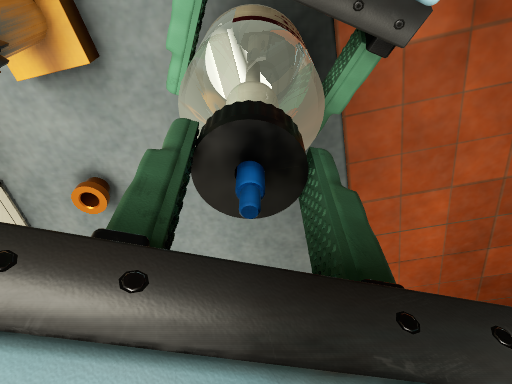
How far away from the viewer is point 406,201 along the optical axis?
1437 millimetres

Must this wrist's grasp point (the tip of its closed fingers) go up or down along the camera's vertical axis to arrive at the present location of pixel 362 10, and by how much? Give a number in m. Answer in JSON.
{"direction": "up", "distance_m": 0.063}

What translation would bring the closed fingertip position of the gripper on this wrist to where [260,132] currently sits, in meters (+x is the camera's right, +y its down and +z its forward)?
(0.004, -0.005, -0.023)

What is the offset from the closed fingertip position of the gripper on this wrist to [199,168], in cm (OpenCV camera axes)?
(-2.0, 0.7, -1.3)

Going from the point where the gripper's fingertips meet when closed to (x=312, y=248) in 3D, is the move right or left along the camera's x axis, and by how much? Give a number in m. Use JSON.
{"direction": "right", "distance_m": 0.022}

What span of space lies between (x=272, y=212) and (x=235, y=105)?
48 millimetres

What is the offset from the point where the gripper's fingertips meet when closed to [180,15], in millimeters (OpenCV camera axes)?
(-36, -73, 24)

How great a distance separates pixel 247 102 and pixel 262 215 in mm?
48

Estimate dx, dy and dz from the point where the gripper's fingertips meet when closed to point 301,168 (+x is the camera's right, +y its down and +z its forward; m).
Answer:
(0.020, 0.007, -0.014)

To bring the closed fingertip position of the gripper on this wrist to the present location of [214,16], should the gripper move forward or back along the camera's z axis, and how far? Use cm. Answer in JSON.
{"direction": "forward", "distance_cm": 10.2}

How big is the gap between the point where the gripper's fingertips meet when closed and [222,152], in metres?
0.021

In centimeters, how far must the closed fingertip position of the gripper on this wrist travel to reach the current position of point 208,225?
23.2

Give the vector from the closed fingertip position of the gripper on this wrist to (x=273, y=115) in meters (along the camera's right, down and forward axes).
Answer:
(0.009, -0.013, -0.018)

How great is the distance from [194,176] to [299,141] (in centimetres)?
4.4

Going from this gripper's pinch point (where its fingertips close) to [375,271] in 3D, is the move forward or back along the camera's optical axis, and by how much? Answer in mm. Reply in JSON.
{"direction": "back", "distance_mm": 58}

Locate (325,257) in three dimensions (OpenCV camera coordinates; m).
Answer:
(0.021, 0.020, 0.106)

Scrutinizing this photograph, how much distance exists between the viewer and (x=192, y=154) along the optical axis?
12.6 centimetres

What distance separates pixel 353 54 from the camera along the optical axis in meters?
0.183

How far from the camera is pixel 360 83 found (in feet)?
0.640

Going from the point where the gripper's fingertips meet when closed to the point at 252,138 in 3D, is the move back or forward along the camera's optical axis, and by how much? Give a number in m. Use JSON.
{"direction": "back", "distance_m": 0.021}
